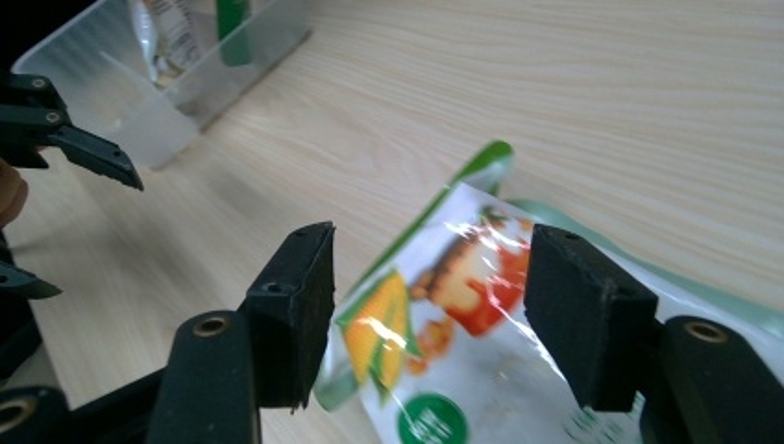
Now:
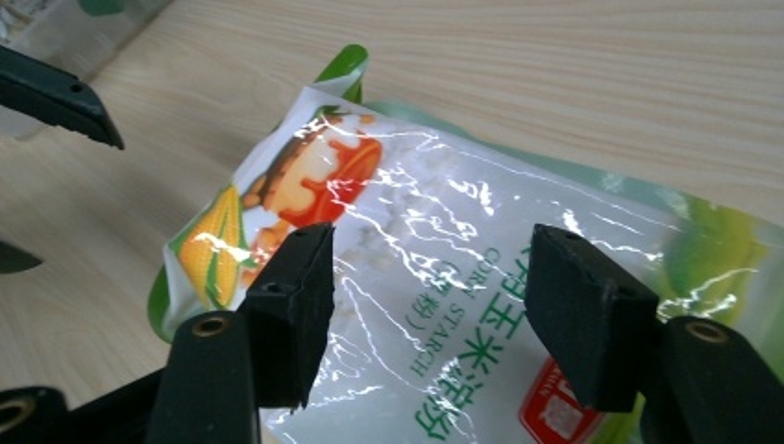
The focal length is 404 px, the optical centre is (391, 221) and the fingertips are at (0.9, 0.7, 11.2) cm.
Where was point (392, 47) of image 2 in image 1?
[516, 129]
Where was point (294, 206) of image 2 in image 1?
[460, 304]
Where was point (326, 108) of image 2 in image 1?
[484, 208]
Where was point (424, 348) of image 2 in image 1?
out of view
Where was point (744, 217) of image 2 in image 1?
out of view
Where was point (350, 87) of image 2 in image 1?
[493, 181]
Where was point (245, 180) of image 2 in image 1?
[410, 270]
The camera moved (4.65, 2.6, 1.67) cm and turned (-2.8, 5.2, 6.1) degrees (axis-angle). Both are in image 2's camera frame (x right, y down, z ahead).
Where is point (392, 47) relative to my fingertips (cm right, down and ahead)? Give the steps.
Same point in image 1: (516, 129)
Lens distortion: small
With the camera's turn undone = (516, 129) rotated by (2.8, -5.2, -6.1) degrees = (467, 100)
Parallax in x = 467 - 392 = 75 px
Pixels from centre = 467 - 391 = 76 px
Depth = (focal length × move right - pixels from centre × move ahead) / parallax = (404 × 4.65 - 76 × 1.67) / 75 = (1878.6 - 126.92) / 75 = 1751.68 / 75 = 23.4 cm
Right of the camera = (x - centre x) × depth / focal length = (392 - 391) × 23.4 / 404 = 0.1 cm
Down from the camera = (y - centre y) × depth / focal length = (47 - 221) × 23.4 / 404 = -10.1 cm
Offset = (right, down, depth) - fingertips = (0.1, -10.1, 23.4) - (0.9, 0.7, 11.2) = (-0.8, -10.8, 12.2) cm
Between the fingers? no
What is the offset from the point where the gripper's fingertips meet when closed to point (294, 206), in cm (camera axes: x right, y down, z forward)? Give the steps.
Same point in image 1: (460, 304)
Lens distortion: small
With the camera's turn undone = (460, 304) rotated by (2.8, -5.2, -6.1) degrees = (430, 277)
Parallax in x = 430 - 294 = 136 px
Pixels from centre = 430 - 391 = 39 px
Depth = (focal length × move right - pixels from centre × move ahead) / parallax = (404 × 4.65 - 39 × 1.67) / 136 = (1878.6 - 65.13) / 136 = 1813.47 / 136 = 13.3 cm
Right of the camera = (x - centre x) × depth / focal length = (294 - 391) × 13.3 / 404 = -3.2 cm
Down from the camera = (y - centre y) × depth / focal length = (206 - 221) × 13.3 / 404 = -0.5 cm
Offset = (right, down, depth) - fingertips = (-3.2, -0.5, 13.3) - (0.9, 0.7, 11.2) = (-4.1, -1.2, 2.1) cm
Between the fingers? no
